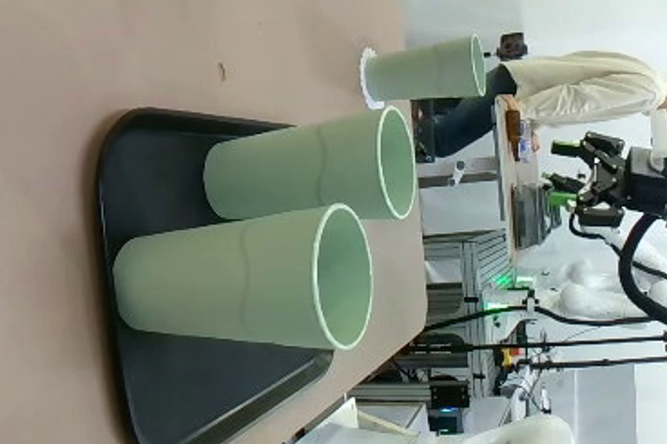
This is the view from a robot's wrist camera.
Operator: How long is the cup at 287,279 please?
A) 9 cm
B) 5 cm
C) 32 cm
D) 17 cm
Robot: D) 17 cm
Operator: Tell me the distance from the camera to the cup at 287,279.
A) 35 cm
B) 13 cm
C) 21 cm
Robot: A) 35 cm
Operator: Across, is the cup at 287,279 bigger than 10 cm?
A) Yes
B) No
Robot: B) No
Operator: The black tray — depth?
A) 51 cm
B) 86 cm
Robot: A) 51 cm
